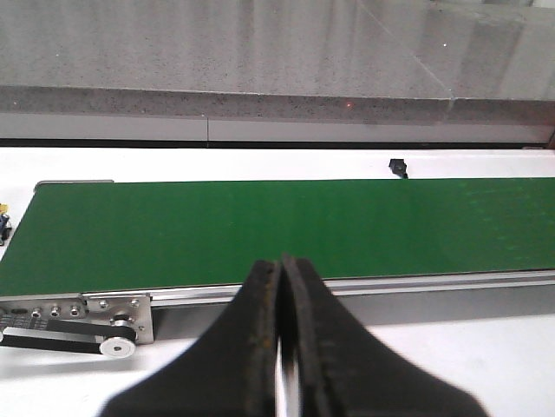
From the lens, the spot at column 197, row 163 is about 24.7 inches away.
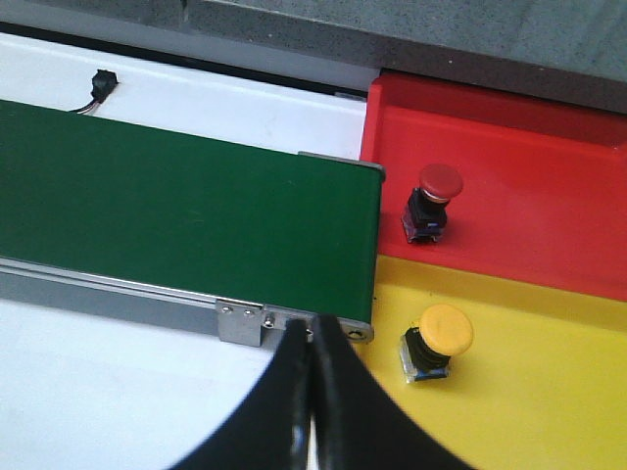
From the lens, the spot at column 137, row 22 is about 21.5 inches away.
